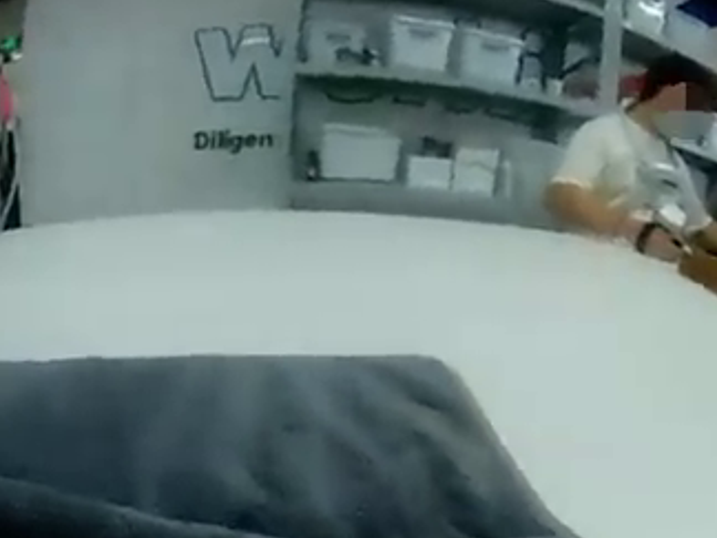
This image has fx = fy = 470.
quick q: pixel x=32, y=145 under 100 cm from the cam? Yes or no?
no
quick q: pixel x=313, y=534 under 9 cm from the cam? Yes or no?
no
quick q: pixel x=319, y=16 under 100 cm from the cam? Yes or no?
no
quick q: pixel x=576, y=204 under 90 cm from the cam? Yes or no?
no
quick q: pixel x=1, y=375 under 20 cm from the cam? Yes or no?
no
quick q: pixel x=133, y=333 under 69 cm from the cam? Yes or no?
yes
